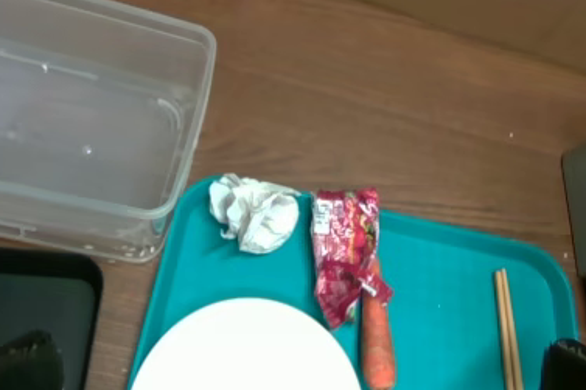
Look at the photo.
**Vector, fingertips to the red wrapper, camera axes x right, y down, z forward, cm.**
(4.0, -0.7, 38.2)

